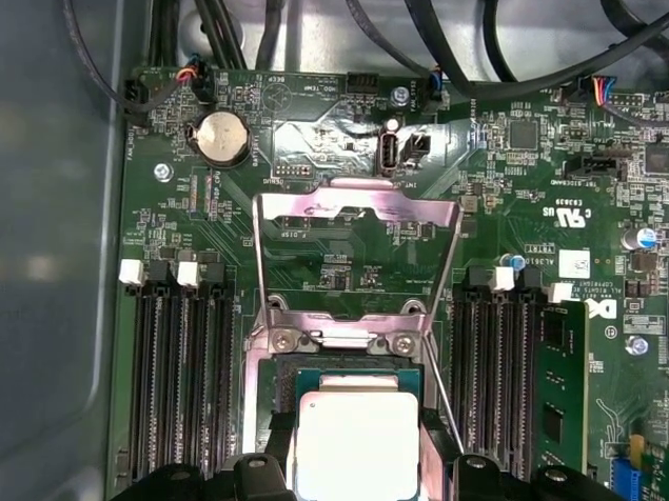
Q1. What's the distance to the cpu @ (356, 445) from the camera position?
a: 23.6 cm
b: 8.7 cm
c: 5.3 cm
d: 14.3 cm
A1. d

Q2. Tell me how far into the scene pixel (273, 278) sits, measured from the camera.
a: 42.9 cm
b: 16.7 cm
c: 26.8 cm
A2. b

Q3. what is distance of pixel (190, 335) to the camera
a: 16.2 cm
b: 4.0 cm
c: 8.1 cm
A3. a

